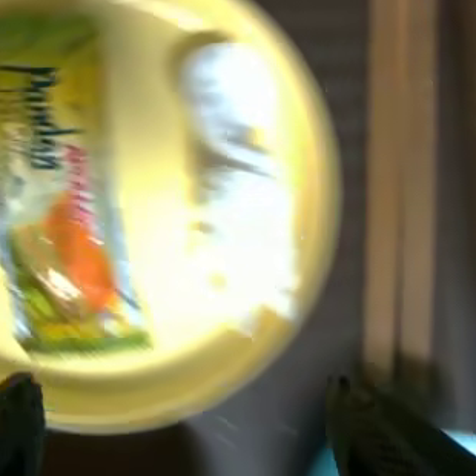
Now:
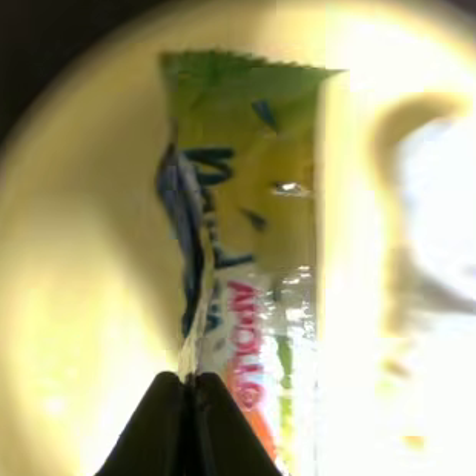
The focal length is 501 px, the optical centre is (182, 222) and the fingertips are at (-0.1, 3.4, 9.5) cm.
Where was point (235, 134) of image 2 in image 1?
[54, 59]
